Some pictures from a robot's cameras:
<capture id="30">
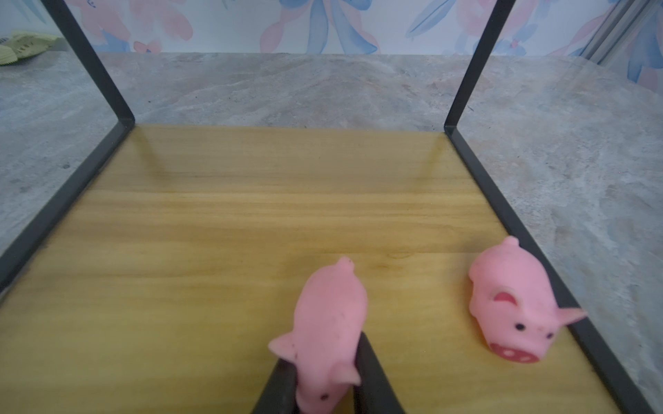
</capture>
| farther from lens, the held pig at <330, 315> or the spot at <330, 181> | spot at <330, 181> |
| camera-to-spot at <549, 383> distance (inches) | 4.0 |
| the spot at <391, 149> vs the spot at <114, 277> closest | spot at <114, 277> |
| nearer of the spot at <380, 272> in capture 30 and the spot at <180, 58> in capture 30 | spot at <380, 272> in capture 30 |
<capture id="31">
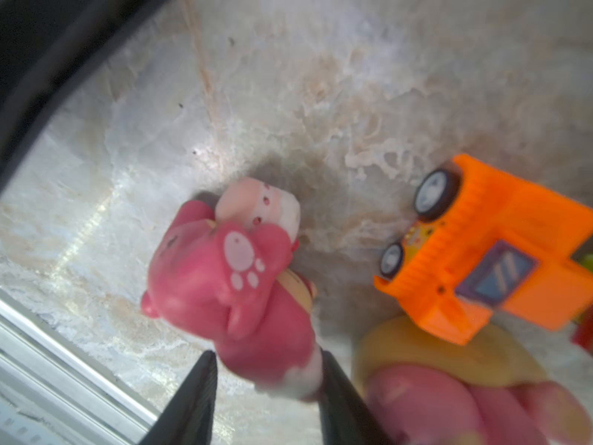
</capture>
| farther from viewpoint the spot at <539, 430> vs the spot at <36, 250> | spot at <36, 250> |
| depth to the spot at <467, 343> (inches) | 3.3 |
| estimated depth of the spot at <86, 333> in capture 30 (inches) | 4.0 |
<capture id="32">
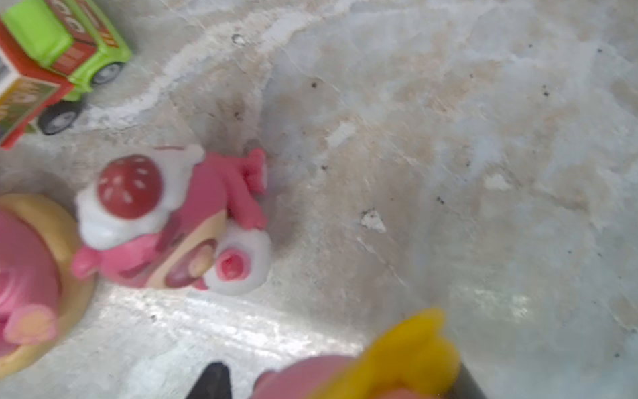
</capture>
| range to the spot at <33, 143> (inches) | 6.5 |
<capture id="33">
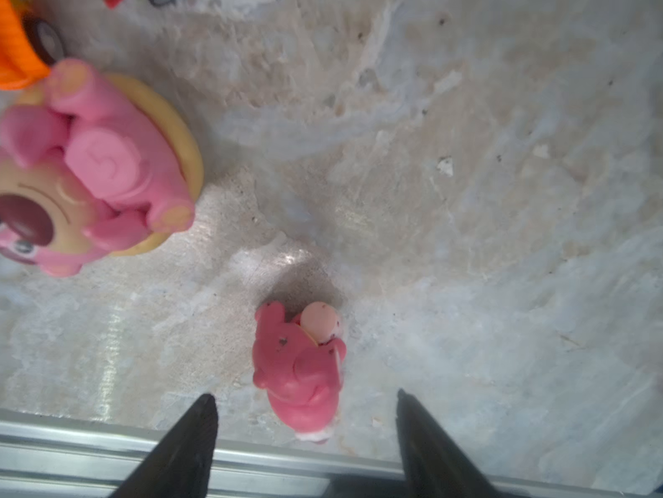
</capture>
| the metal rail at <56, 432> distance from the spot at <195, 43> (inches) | 7.8 |
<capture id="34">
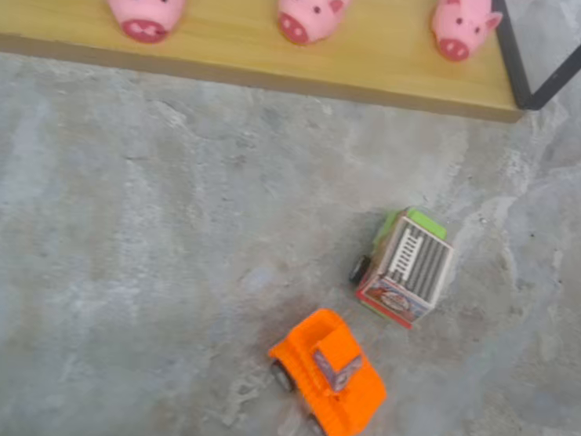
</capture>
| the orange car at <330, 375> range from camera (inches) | 7.5 |
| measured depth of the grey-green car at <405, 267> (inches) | 8.0 |
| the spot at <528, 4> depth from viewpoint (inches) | 13.6 |
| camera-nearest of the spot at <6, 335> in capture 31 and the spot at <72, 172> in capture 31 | spot at <72, 172> in capture 31 |
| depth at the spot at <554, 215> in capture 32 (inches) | 5.8 |
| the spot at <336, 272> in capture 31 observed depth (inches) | 3.7 |
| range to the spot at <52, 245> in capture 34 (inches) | 8.5 |
